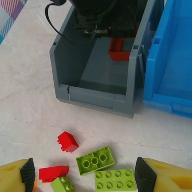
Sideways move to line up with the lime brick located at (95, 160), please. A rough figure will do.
2 cm to the right or so.
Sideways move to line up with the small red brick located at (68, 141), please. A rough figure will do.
3 cm to the left or so.
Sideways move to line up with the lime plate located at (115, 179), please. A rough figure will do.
5 cm to the right or so.
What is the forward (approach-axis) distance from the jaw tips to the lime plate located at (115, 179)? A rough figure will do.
I'd say 12 cm.
